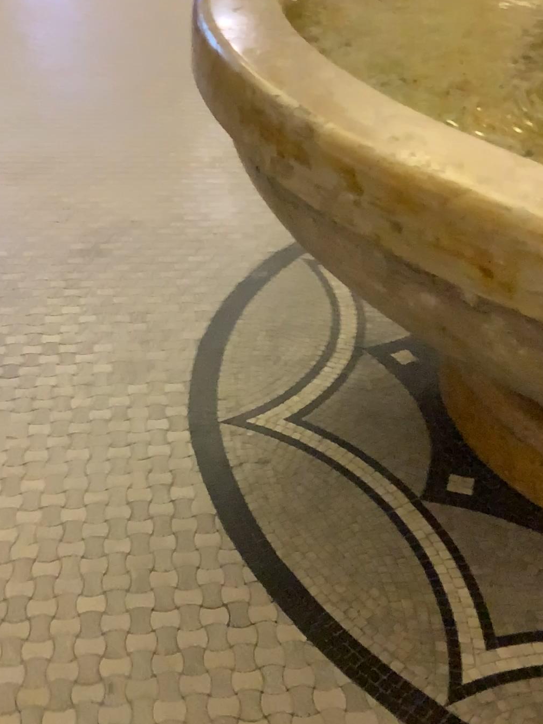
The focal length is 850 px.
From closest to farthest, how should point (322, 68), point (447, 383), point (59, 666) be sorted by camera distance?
point (322, 68) → point (59, 666) → point (447, 383)

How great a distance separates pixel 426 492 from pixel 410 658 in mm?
374

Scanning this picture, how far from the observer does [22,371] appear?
1836 millimetres

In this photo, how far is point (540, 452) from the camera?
1.60 meters

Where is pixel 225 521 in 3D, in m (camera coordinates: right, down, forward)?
(-0.08, 0.29, 1.53)

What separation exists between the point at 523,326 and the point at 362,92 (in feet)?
1.16

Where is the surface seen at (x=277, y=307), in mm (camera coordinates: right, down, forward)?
(14, -135, 2098)

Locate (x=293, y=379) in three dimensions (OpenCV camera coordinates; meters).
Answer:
(0.05, 0.04, 1.87)

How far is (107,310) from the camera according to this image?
205 centimetres

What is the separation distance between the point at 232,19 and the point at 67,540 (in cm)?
88

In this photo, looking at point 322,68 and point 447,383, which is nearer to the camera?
point 322,68

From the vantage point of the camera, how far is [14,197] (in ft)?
8.18

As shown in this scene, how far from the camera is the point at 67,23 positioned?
3.83m

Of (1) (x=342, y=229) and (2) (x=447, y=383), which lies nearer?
(1) (x=342, y=229)

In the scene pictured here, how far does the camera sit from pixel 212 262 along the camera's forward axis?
226cm

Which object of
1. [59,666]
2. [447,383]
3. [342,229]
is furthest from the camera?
[447,383]

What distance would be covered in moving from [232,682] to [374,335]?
3.24 feet

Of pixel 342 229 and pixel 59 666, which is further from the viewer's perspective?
pixel 59 666

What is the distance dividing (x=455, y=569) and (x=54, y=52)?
9.55 feet

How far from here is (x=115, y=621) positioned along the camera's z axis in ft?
4.40

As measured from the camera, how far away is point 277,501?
1.58 meters

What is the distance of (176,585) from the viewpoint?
1.41 meters

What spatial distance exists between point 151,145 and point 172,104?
14.6 inches
